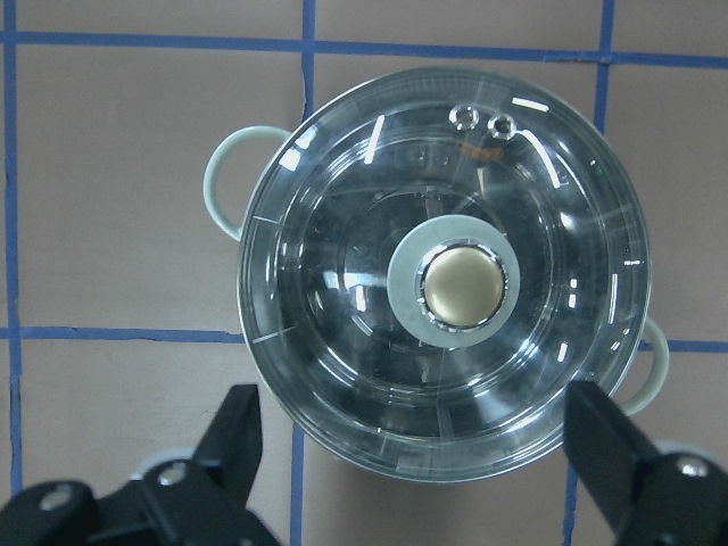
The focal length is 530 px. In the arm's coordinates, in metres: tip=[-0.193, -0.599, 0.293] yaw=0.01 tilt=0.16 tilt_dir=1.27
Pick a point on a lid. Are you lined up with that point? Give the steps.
Lid: at (446, 261)
Going straight down, the gripper lands at: (378, 298)
Gap right in the image ≈ 0.025 m
Gap up in the image ≈ 0.038 m
Image right, in the arm's axes = (cos(yaw), sin(yaw)) = (cos(0.01), sin(0.01)) = (1.000, 0.010)
Image up, in the arm's axes = (-sin(yaw), cos(yaw)) = (-0.010, 1.000)
Move = gap right × image right + gap up × image up = 0.025 × (1.000, 0.010) + 0.038 × (-0.010, 1.000) = (0.025, 0.038) m
New position = tip + move = (-0.193, -0.599) + (0.025, 0.038) = (-0.168, -0.561) m
Distance to move = √(0.025² + 0.038²) = 0.045 m
Lined up (within 0.02 m)? 0.045 ≥ 0.02, so no
